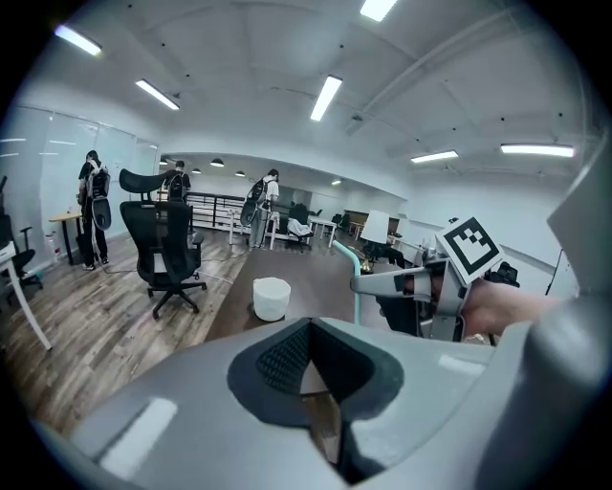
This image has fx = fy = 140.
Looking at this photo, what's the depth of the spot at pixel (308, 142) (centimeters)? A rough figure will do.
329 cm
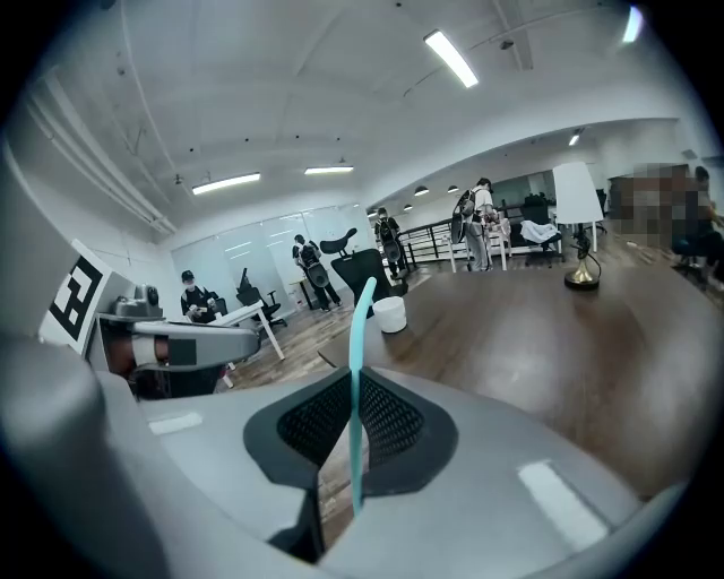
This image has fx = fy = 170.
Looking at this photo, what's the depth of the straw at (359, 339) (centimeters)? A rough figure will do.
10 cm
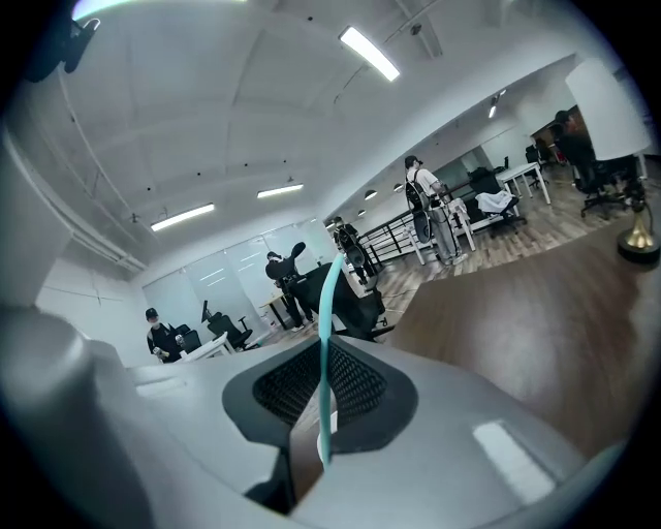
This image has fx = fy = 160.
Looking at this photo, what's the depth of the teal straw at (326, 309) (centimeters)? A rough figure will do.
10 cm
